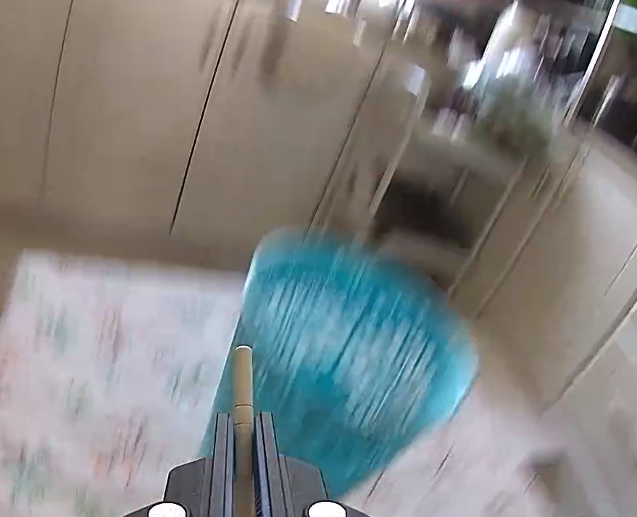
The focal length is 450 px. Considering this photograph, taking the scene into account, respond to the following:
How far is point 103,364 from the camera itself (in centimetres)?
31.2

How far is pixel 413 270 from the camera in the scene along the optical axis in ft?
3.95

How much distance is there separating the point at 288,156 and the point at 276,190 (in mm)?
102

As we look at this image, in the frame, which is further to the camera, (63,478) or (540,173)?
(540,173)

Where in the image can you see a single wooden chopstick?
(241, 379)

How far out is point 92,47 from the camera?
846mm

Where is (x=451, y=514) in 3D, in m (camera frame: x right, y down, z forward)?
(0.125, 0.214, 0.329)

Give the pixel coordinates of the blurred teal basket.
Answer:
[348,350]

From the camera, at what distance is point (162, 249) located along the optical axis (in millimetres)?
1198

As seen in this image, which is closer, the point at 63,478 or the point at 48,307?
the point at 63,478

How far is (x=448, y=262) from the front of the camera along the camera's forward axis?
1.11m

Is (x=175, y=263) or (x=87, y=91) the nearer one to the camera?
(x=87, y=91)

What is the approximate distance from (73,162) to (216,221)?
415 millimetres

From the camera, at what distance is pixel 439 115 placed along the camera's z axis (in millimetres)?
963

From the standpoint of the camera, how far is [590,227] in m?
0.83

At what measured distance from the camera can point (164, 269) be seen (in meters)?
1.14

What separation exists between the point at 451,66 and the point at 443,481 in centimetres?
104.4

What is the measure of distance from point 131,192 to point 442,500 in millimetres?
1020

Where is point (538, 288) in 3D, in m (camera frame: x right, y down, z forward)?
(0.510, 0.054, 0.941)
